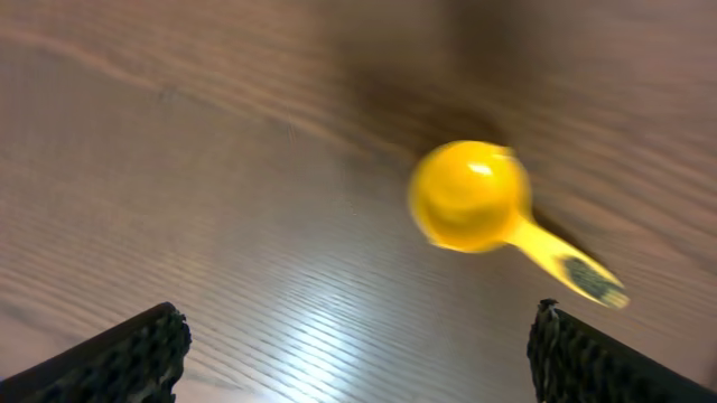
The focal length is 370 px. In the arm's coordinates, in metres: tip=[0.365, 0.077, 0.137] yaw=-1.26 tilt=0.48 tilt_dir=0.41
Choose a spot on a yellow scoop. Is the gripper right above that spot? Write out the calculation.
Yellow scoop: pixel (468, 191)
Where the gripper would land: (371, 257)
Gap right in the image: about 0.058 m
Gap up in the image: about 0.042 m
Image right, in the arm's axes = (cos(yaw), sin(yaw)) = (cos(-1.26), sin(-1.26)) = (0.306, -0.952)
Image up, in the arm's axes = (-sin(yaw), cos(yaw)) = (0.952, 0.306)
Move = gap right * image right + gap up * image up = 0.058 * (0.306, -0.952) + 0.042 * (0.952, 0.306) = (0.058, -0.042) m
New position = tip + move = (0.365, 0.077) + (0.058, -0.042) = (0.423, 0.035) m
Length of the move = sqrt(0.058^2 + (-0.042)^2) = 0.072 m
Lined up (within 0.02 m)? 0.072 >= 0.02, so no
